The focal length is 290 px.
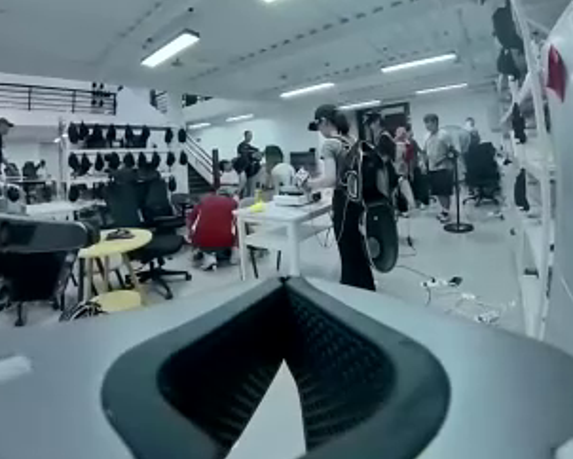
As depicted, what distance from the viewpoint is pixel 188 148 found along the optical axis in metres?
4.445

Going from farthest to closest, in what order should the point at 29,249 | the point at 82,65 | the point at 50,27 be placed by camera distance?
the point at 82,65
the point at 50,27
the point at 29,249

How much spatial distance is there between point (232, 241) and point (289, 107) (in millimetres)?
2542

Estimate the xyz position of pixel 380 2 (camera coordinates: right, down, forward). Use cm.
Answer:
(111.6, -252.0, 249.7)

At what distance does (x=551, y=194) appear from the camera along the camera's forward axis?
3.196 feet

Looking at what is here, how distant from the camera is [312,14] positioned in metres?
2.768

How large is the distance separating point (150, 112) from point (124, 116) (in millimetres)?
429

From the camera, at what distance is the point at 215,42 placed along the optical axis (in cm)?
339.5

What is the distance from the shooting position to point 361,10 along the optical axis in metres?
2.696

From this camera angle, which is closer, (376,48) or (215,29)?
(215,29)

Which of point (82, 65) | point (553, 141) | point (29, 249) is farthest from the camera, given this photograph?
point (82, 65)

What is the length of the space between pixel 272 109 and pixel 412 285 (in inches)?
133.19

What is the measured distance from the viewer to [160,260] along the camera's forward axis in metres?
2.722

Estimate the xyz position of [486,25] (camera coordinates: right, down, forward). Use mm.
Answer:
(2980, -2734, 2918)

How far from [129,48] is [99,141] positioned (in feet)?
4.741

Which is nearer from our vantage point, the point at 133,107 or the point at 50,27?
the point at 50,27

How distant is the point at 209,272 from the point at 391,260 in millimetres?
1896

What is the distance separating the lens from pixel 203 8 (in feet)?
7.968

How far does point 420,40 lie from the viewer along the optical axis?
141.77 inches

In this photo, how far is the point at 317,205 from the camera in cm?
229.3

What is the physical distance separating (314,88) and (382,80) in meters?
1.154

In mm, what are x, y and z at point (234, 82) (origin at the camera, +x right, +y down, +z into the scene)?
(-863, -2318, 4136)

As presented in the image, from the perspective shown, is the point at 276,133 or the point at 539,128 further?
the point at 276,133
